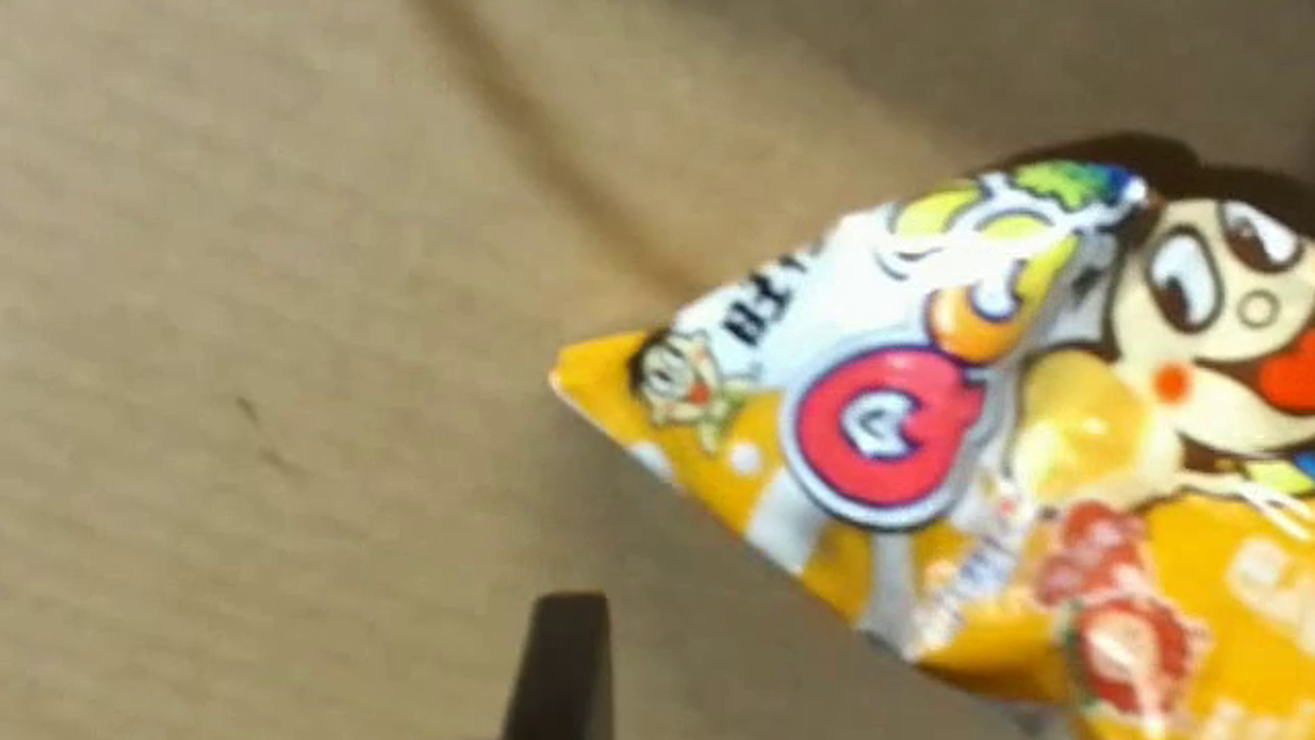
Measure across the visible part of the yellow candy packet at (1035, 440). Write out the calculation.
Physical size ≈ 6.2 cm
Edge pixels: (888, 647), (1209, 199)
Apparent size = √((1209 - 888)² + (647 - 199)²) = 551 px
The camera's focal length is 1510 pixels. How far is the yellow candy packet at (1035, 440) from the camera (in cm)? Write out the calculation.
Distance from the camera = focal length · physical size / apparent size = 1510 · 6.2 / 551 = 17.0 cm
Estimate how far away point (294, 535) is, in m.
0.209
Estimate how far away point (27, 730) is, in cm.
21.7
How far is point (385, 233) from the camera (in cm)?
19.4
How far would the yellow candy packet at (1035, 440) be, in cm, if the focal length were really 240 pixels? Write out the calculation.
Distance from the camera = focal length · physical size / apparent size = 240 · 6.2 / 551 = 2.7 cm
